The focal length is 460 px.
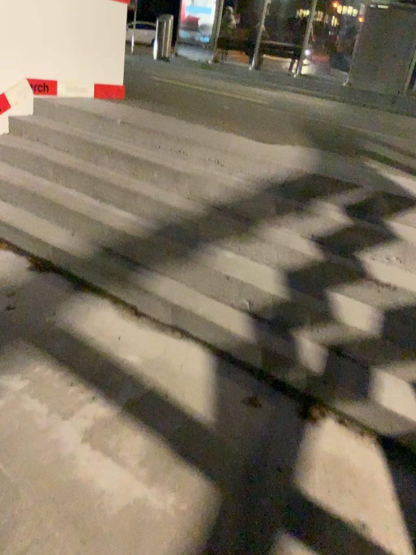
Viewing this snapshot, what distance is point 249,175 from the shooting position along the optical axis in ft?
10.7

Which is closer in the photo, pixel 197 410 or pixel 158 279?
pixel 197 410

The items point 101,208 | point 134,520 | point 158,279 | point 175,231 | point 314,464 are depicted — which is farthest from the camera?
point 101,208

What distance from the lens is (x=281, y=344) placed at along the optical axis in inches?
91.9

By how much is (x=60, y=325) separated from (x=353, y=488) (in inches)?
63.4

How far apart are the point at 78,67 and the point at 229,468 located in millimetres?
4314

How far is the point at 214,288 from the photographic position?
2.66m

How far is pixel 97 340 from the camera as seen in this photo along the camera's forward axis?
242 cm

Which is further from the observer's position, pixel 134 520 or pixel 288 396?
pixel 288 396

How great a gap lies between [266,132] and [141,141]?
4.85 feet

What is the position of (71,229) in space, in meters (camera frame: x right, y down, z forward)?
(-0.96, -0.29, 3.24)

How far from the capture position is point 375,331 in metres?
2.32

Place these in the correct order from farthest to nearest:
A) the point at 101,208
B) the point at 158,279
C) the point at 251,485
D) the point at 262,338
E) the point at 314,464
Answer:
the point at 101,208
the point at 158,279
the point at 262,338
the point at 314,464
the point at 251,485

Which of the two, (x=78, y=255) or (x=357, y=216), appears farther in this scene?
(x=78, y=255)

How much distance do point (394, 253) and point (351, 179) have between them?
2.55 ft

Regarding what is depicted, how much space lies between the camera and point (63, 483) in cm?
162

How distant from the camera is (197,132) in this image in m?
3.79

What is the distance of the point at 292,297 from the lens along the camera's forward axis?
2.52m

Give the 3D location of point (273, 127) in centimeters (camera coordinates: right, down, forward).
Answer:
(70, -153, 488)

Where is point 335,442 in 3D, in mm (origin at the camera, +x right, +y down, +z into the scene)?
(563, 748, 2010)

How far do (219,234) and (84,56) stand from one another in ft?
9.83

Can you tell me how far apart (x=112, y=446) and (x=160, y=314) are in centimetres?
93

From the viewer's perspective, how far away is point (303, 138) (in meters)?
4.70
